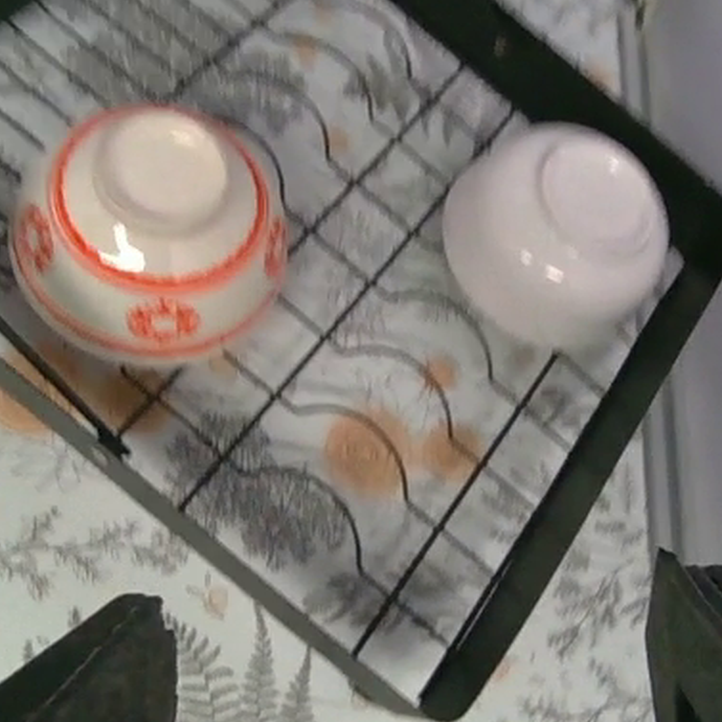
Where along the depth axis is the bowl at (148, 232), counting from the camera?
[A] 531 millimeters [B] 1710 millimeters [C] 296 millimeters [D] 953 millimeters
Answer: C
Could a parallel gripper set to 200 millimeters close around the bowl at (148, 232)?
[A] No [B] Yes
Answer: B
